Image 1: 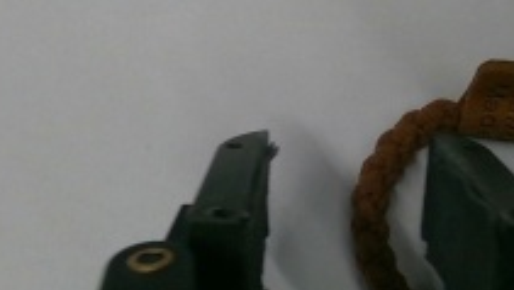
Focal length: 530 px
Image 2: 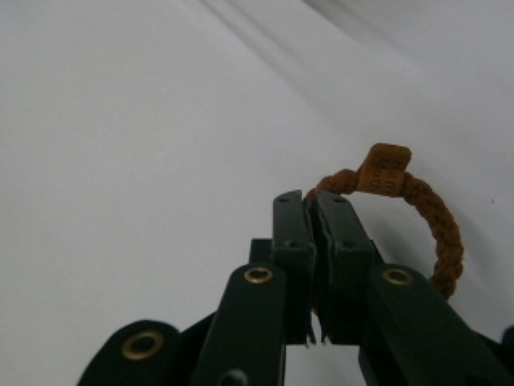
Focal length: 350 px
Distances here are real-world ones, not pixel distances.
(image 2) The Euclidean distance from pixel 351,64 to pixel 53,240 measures 174 mm.
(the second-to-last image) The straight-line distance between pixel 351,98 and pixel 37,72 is 78 mm.
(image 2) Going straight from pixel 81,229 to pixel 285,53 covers 138 mm.
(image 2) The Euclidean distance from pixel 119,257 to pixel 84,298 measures 25 mm.
